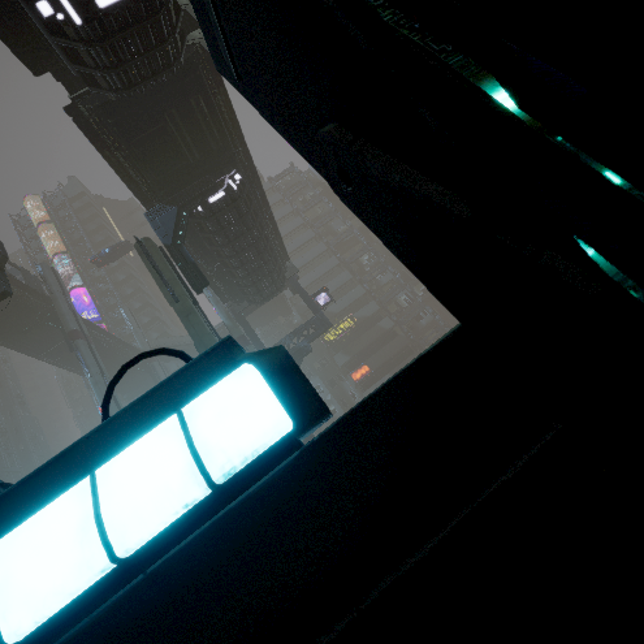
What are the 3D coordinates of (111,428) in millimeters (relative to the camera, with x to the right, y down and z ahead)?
(-627, 310, 1286)

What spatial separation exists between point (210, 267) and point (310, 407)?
1011 inches

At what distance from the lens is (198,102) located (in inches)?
646

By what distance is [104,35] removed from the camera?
1019 cm

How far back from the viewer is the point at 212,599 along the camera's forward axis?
3.61ft

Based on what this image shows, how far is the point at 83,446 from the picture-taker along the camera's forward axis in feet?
4.19

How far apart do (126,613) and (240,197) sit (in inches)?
826

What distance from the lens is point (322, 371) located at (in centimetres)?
5698

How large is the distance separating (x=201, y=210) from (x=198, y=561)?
800 inches

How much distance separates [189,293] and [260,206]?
8480 mm

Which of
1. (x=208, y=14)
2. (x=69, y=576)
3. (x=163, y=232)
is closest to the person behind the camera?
(x=208, y=14)

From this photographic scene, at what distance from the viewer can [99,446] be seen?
1.27 m

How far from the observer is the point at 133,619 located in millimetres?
1106

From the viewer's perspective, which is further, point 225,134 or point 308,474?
point 225,134

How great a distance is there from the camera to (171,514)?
1.13 meters

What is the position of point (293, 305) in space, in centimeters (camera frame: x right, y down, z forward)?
(-423, -267, 6050)

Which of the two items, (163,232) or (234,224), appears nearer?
(163,232)

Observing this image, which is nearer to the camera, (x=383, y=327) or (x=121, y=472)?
(x=121, y=472)

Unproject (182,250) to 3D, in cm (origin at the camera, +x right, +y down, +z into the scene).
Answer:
(-614, -320, 1820)

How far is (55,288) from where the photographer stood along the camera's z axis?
36.0 meters

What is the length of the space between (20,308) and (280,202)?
39083mm

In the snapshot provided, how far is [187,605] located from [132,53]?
1416cm

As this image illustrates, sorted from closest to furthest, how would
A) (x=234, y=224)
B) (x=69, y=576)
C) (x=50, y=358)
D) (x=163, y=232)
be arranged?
(x=69, y=576), (x=163, y=232), (x=234, y=224), (x=50, y=358)
